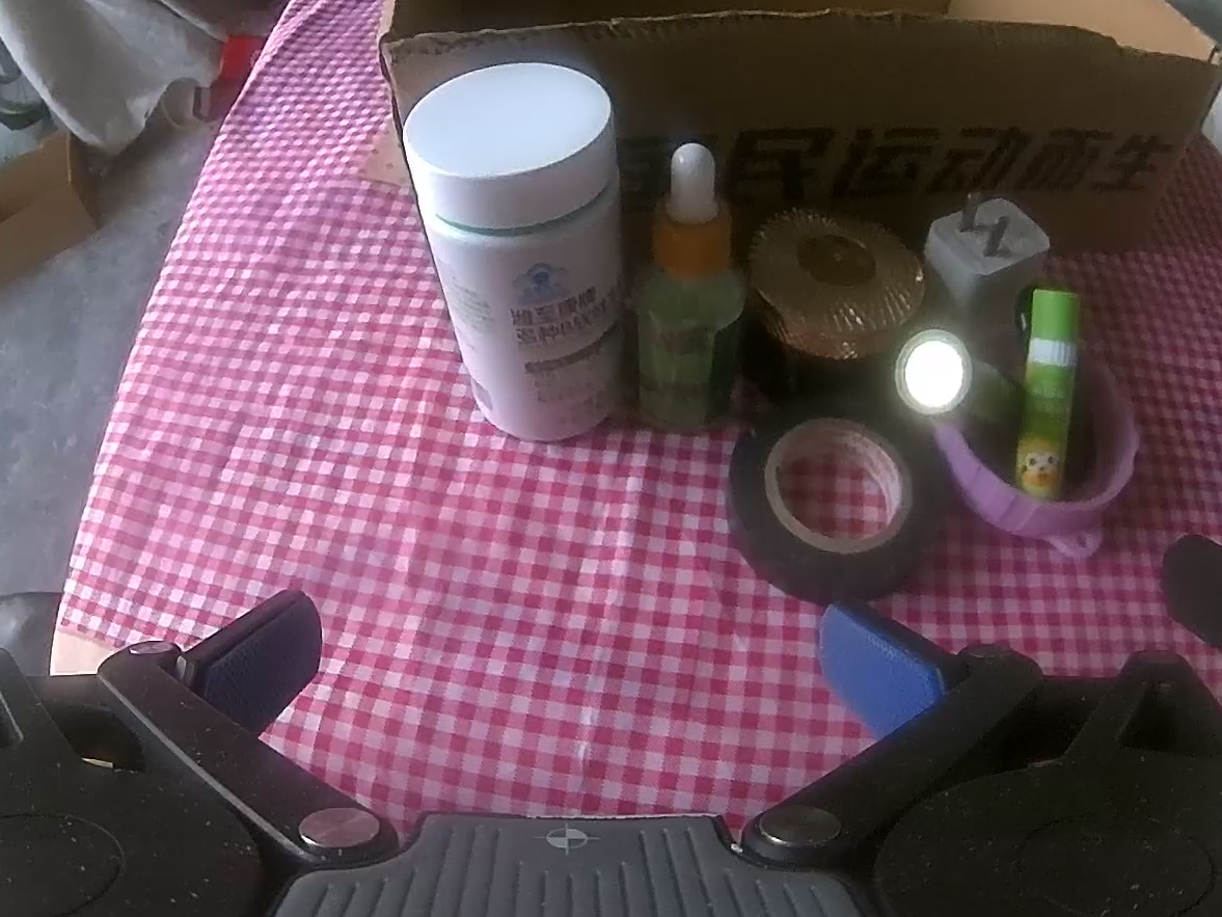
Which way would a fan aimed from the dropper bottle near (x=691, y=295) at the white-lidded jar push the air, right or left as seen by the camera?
left
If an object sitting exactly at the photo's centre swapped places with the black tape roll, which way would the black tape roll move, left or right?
left
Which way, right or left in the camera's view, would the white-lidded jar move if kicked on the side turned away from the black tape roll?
right
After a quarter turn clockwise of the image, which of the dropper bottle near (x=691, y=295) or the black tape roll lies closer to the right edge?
the dropper bottle
